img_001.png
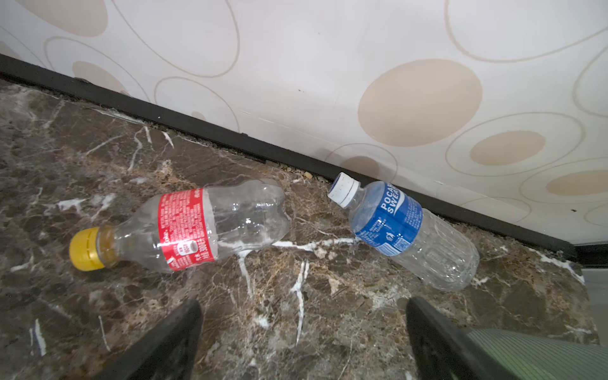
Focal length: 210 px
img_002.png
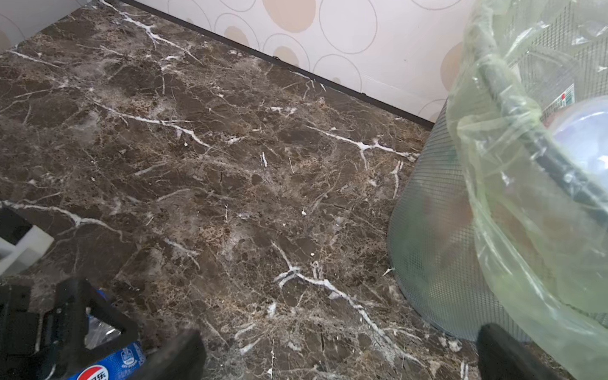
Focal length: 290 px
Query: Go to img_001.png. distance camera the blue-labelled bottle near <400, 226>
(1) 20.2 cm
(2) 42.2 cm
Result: 1
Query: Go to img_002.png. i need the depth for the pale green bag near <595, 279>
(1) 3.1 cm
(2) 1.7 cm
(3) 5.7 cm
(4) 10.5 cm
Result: 4
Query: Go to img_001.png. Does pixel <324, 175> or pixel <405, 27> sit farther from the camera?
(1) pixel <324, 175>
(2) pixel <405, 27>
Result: 1
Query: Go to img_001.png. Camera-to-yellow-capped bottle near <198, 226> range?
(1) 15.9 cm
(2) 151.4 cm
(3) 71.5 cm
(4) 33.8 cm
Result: 1
